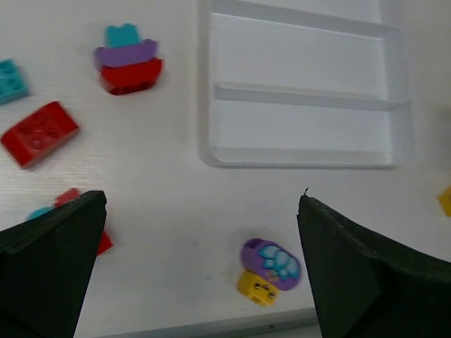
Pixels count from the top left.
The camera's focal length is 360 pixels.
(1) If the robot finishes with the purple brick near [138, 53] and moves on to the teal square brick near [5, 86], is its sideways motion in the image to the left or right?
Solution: left
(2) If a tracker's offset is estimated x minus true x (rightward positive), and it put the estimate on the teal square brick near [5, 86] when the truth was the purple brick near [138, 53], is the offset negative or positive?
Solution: negative
